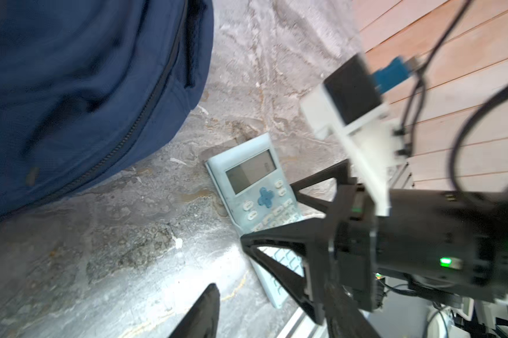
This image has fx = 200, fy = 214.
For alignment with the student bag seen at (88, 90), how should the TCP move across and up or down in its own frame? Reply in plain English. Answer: Go 70 millimetres left and 83 millimetres up.
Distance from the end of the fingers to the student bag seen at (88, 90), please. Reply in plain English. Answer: Roughly 110 millimetres.
